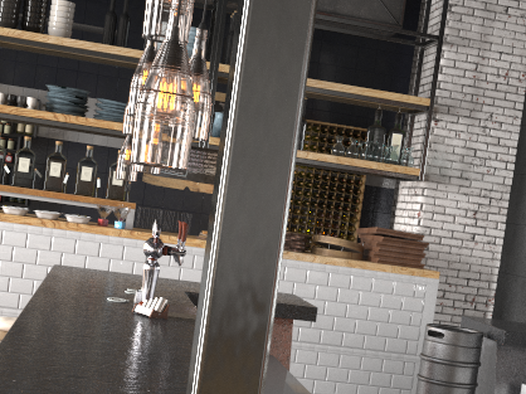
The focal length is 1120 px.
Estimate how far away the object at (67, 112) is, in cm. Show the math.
Endpoints: (52, 111), (86, 112)
Actual span: about 28.1 cm
Span in the image = sqrt((86 - 52)^2 + (112 - 111)^2) = 34 px
Depth = focal length * actual span / span in the image = 1120 * 28.1 / 34 = 925.6 cm
